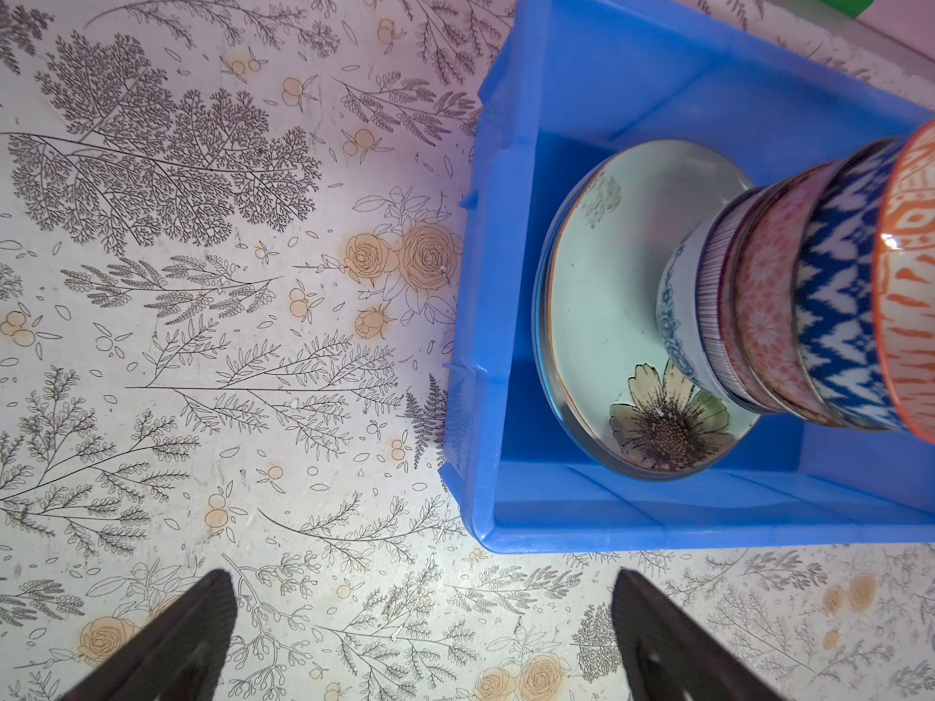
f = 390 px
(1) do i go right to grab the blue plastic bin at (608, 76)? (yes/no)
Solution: Yes.
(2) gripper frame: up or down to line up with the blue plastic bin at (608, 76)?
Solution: Up.
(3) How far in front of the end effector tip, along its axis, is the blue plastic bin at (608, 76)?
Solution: Approx. 0.194 m.
